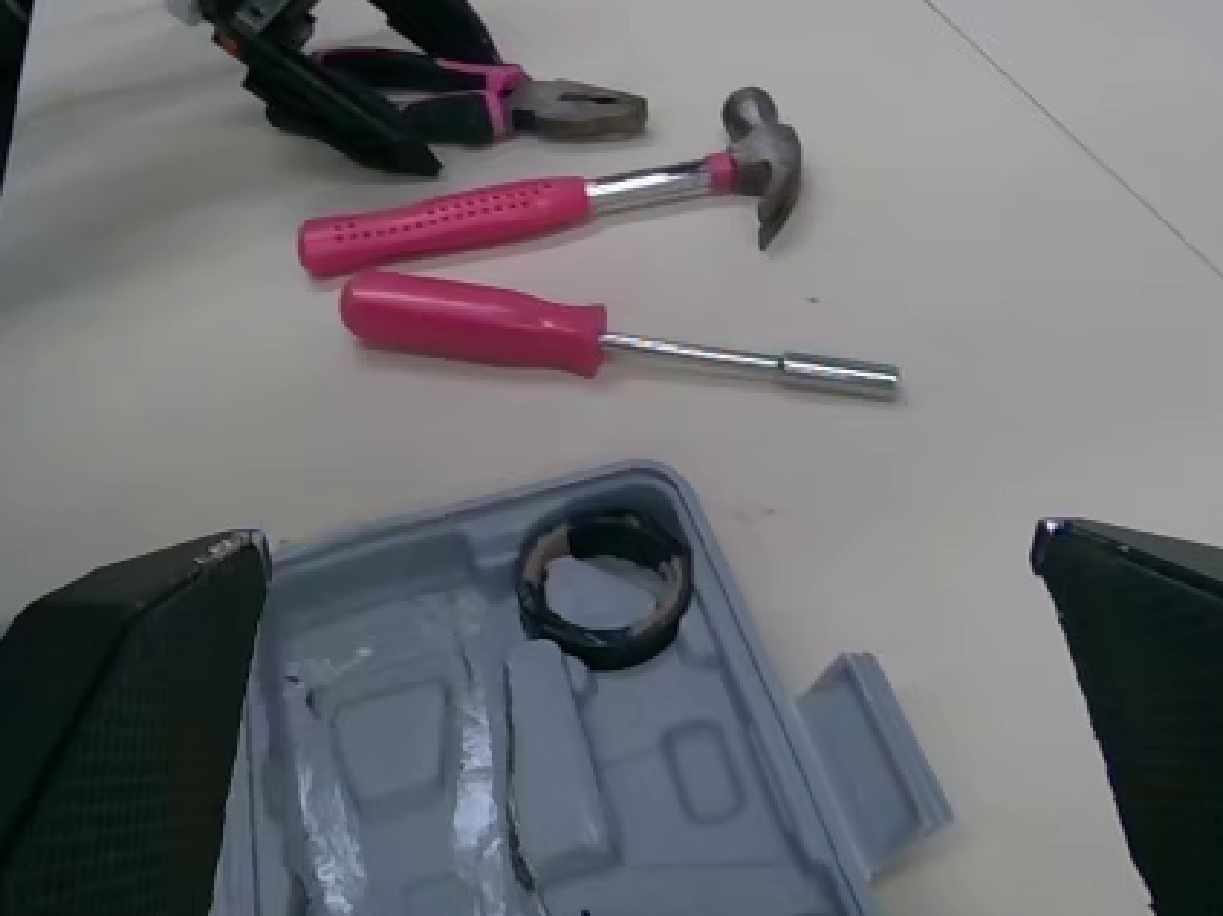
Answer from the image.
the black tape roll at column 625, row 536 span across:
4.5 cm
